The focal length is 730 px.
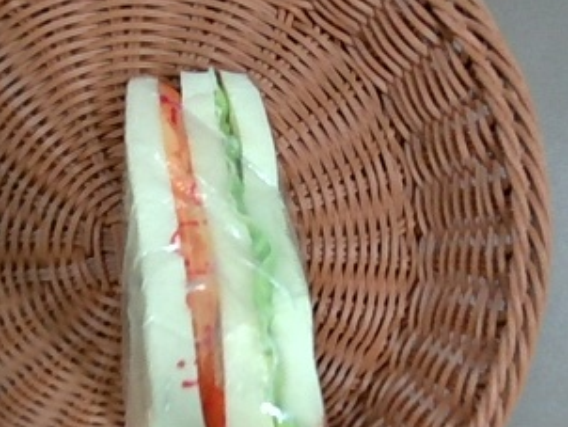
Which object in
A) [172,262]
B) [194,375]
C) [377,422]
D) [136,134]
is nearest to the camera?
[194,375]

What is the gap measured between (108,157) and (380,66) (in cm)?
11.0

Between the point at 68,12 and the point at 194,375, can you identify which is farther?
the point at 68,12

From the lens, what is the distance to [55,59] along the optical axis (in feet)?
0.910

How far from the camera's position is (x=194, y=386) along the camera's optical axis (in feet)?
0.604

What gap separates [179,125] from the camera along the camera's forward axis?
0.245 m

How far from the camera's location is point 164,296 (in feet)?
0.657

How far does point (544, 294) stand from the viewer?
10.33 inches

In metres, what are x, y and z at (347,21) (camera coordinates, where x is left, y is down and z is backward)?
(-0.023, -0.071, -0.278)

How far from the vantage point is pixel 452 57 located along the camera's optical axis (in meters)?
0.257

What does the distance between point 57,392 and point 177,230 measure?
11.3cm

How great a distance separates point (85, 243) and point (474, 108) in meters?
0.154

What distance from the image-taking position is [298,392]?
18.9cm

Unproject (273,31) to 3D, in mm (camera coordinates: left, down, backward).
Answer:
(4, -70, -284)

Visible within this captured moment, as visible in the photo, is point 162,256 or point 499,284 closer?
point 162,256

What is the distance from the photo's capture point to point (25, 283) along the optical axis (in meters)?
0.283

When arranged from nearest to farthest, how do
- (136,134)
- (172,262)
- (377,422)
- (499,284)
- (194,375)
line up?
(194,375)
(172,262)
(136,134)
(499,284)
(377,422)

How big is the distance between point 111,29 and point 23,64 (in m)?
0.037

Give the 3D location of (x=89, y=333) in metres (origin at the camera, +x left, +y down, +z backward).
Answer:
(0.078, 0.048, -0.284)

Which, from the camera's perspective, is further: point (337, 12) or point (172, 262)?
point (337, 12)

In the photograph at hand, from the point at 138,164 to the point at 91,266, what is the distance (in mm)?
69

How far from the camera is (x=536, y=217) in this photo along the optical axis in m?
0.260

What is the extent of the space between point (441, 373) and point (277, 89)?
0.414 feet
